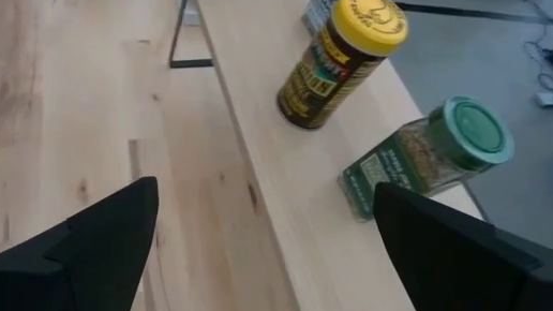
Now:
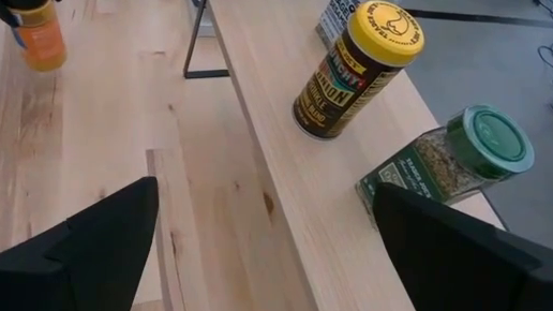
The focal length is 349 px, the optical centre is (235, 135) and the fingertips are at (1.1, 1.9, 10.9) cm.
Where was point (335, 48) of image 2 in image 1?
[319, 37]
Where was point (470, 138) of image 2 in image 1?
[451, 129]
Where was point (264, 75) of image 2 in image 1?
[247, 65]
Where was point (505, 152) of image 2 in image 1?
[484, 144]
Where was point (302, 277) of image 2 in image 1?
[283, 269]
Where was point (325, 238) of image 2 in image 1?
[306, 230]
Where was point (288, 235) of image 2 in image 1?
[270, 229]
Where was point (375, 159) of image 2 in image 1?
[359, 150]
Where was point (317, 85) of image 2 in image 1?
[300, 75]
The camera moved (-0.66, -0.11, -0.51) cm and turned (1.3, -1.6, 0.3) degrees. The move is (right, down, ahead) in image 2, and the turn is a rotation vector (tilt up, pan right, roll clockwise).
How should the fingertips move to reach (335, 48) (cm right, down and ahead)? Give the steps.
Match in image 1: (319, 37)
Lens distortion: small
With the camera's turn undone = (319, 37) rotated by (-1.3, 1.6, -0.3) degrees = (328, 44)
Shift in x = 328 - 335 = -7 px, too small to triangulate
Depth ~ 24.5 cm
Right of the camera = (x - centre x) * depth / focal length = (335 - 235) * 24.5 / 349 = 7.0 cm
Down from the camera = (y - centre y) * depth / focal length = (48 - 135) * 24.5 / 349 = -6.1 cm
From the fingertips = (right, down, depth) - fingertips = (7.0, -6.1, 24.5) - (1.1, 1.9, 10.9) = (5.9, -8.0, 13.6) cm
Between the fingers? no
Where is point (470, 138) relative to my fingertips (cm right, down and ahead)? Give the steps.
Match in image 1: (451, 129)
Lens distortion: small
With the camera's turn undone = (451, 129) rotated by (-1.3, 1.6, -0.3) degrees = (465, 136)
Shift in x = 465 - 470 = -5 px, too small to triangulate
Depth ~ 18.9 cm
Right of the camera ~ 12.9 cm
Down from the camera ~ 0.1 cm
From the fingertips = (right, down, depth) - fingertips = (12.9, 0.1, 18.9) - (1.1, 1.9, 10.9) = (11.8, -1.8, 8.0) cm
Between the fingers? no
